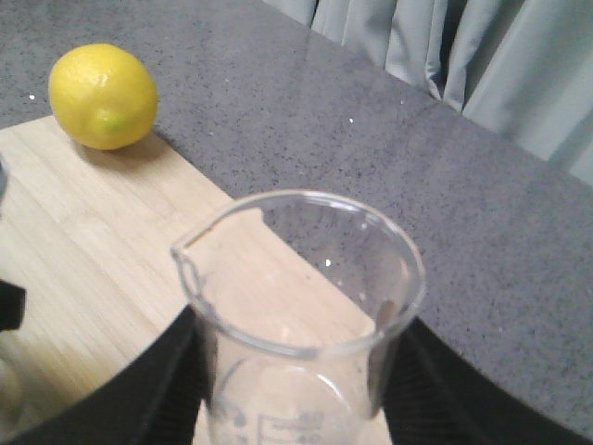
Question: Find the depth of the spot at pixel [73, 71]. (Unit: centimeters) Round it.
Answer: ~27 cm

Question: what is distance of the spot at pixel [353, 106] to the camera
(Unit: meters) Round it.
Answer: ~0.48 m

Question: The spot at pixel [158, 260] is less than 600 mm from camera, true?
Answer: yes

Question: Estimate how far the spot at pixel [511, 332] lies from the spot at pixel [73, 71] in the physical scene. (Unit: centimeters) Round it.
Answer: ~32 cm

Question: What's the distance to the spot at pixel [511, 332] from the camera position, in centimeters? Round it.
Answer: ~31 cm

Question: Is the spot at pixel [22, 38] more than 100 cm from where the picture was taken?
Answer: no

